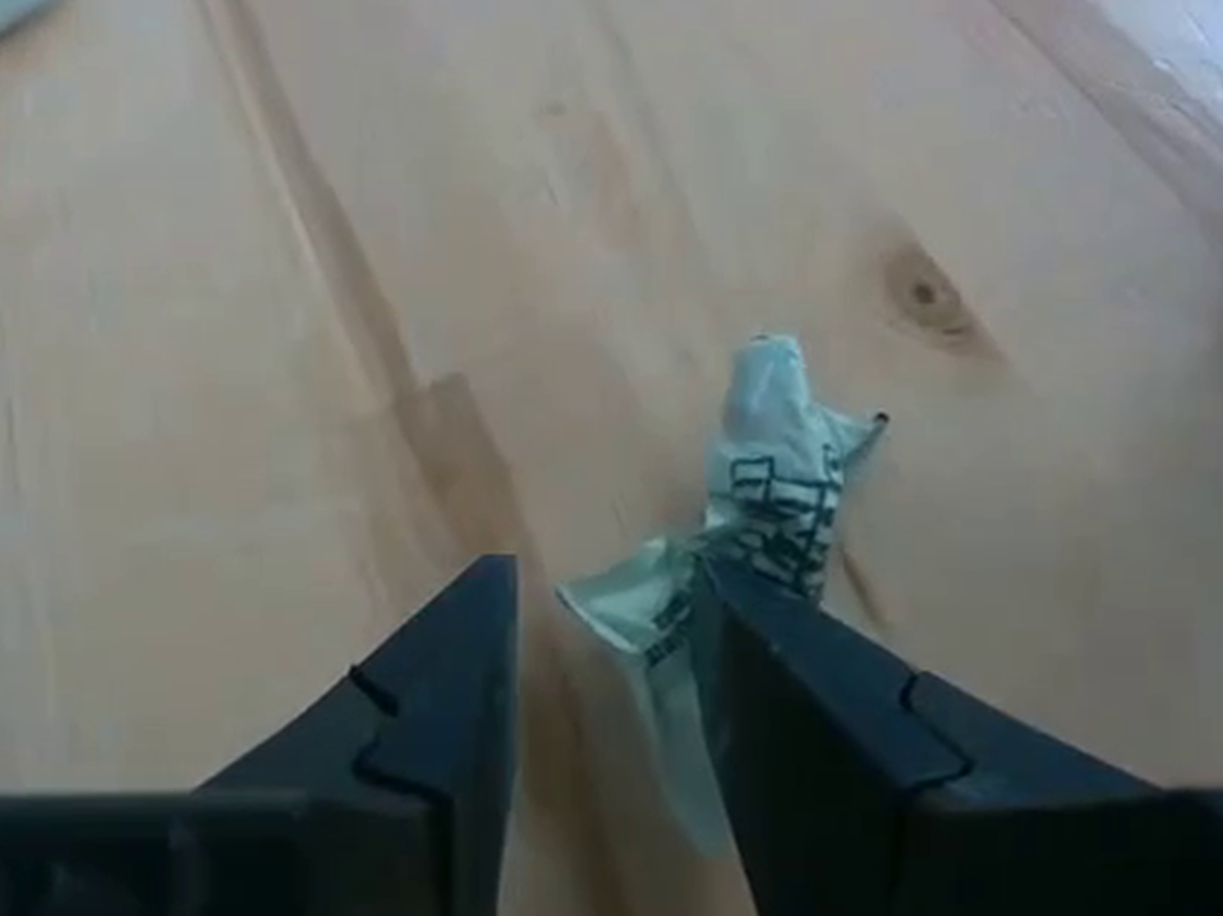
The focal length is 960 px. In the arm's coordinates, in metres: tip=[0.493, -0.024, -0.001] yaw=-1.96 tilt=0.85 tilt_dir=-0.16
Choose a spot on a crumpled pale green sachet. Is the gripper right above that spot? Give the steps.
Crumpled pale green sachet: at (777, 494)
Spot straight below the gripper: (622, 603)
Offset right in the image ≈ 0.019 m
Offset up in the image ≈ 0.010 m
Image right, in the arm's axes = (cos(yaw), sin(yaw)) = (cos(-1.96), sin(-1.96)) = (-0.379, -0.925)
Image up, in the arm's axes = (-sin(yaw), cos(yaw)) = (0.925, -0.379)
Move = offset right · image right + offset up · image up = 0.019 · (-0.379, -0.925) + 0.010 · (0.925, -0.379) = (0.002, -0.021) m
New position = tip + move = (0.493, -0.024) + (0.002, -0.021) = (0.495, -0.045) m
Distance to move = √(0.002² + (-0.021)²) = 0.021 m
Lined up (within 0.02 m)? 0.021 ≥ 0.02, so no
